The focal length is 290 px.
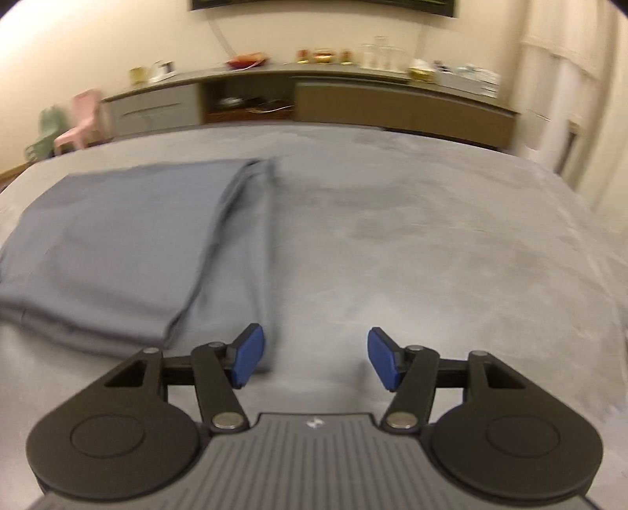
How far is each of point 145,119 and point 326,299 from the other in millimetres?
1744

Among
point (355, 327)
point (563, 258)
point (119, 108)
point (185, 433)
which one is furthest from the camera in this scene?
point (119, 108)

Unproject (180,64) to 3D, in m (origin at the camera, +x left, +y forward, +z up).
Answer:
(0.863, 1.396, 1.335)

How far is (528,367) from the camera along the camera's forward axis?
6.25 inches

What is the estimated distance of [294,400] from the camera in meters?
0.142

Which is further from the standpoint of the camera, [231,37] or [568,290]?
[231,37]

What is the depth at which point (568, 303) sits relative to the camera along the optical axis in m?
0.197

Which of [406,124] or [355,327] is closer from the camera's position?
[355,327]

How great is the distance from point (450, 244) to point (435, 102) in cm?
135.3

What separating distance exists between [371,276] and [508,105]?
6.102 ft

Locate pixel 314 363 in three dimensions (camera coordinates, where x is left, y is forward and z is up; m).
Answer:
(0.000, 0.169, -0.053)

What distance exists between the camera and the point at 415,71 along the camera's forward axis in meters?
1.288

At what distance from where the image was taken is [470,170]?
368 millimetres

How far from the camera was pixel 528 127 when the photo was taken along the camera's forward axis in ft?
3.987

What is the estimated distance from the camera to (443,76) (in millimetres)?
1310

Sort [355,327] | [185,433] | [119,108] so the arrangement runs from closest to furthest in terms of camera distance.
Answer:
[185,433]
[355,327]
[119,108]

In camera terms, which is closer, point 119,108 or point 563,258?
point 563,258

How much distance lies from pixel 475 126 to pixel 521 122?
343mm

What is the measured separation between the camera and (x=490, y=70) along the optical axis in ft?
4.301

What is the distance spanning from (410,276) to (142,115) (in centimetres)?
177.1

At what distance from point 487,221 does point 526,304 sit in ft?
0.379

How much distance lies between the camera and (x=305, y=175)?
331 mm

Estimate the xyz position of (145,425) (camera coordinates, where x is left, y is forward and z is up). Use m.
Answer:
(0.038, 0.052, -0.034)
